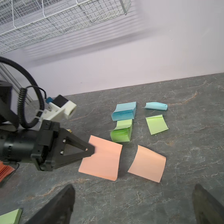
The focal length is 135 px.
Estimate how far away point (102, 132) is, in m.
0.44
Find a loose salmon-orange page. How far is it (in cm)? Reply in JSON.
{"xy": [146, 164], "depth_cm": 31.8}
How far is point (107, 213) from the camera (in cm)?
26.7
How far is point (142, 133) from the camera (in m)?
0.39
